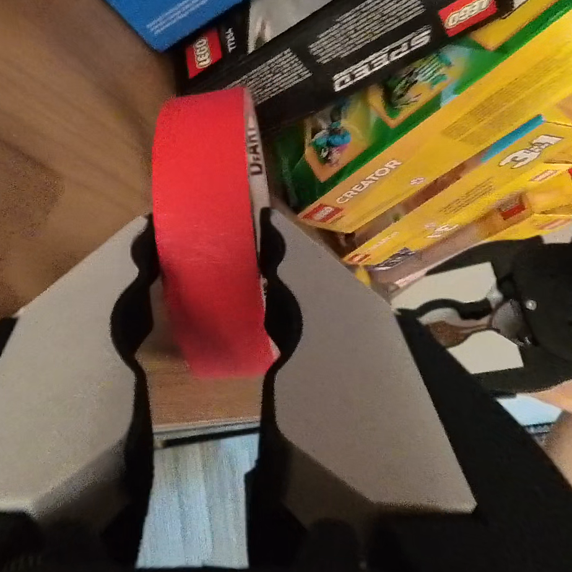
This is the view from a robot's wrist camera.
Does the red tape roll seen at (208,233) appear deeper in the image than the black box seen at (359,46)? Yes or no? no
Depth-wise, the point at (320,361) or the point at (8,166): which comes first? the point at (320,361)
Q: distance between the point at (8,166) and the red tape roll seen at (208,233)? 5.9 centimeters
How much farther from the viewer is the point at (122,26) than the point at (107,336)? 11.2 centimeters
